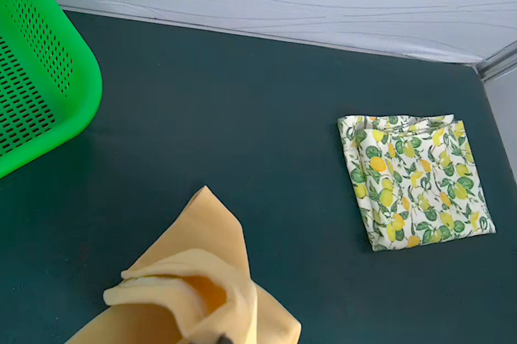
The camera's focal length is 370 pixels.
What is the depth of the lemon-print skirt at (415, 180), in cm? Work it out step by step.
Actual span ≈ 18.1 cm
Opposite edges: (397, 115), (433, 242)
Span in the image = √((433 - 397)² + (242 - 115)²) = 132 px
Distance = focal length × actual span / span in the image = 370 × 18.1 / 132 = 50.7 cm
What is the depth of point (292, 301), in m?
0.457
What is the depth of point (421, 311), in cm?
49.8
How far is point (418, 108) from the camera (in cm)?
61.7
